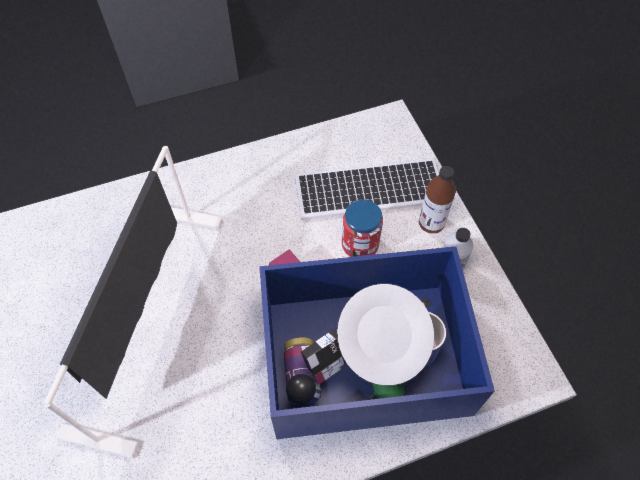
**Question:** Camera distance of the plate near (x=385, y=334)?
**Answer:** 1.20 m

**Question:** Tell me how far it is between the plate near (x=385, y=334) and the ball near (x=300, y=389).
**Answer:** 0.20 m

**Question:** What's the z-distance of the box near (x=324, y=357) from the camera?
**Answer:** 1.17 m

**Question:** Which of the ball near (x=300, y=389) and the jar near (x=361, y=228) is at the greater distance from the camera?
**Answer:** The jar

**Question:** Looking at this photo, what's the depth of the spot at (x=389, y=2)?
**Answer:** 3.03 m

